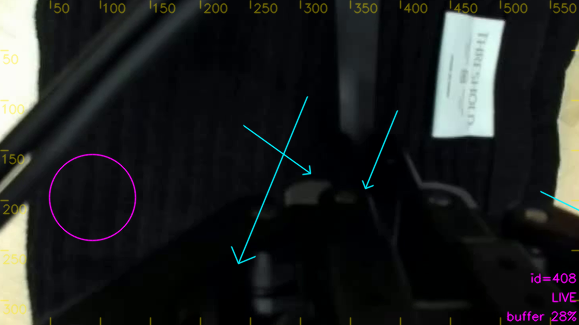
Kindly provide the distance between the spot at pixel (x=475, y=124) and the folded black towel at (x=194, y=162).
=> Looks like 3.7 inches.
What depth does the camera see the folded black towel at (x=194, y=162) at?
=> Looks like 7.2 inches.
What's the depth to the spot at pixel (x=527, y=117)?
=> Estimated at 8.0 inches.
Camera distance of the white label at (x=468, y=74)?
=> I'd say 7.5 inches.
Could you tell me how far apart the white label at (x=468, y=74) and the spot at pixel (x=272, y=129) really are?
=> Estimated: 2.6 inches.
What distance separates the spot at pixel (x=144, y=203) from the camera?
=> Around 7.3 inches.
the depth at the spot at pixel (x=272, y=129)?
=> I'd estimate 7.3 inches.
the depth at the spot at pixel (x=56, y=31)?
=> The camera is 6.8 inches from the spot at pixel (x=56, y=31).
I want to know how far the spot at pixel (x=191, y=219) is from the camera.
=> The depth is 7.4 inches.
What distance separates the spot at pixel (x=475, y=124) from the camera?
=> 7.7 inches from the camera.
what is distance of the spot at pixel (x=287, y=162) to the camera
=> Somewhere near 7.4 inches.
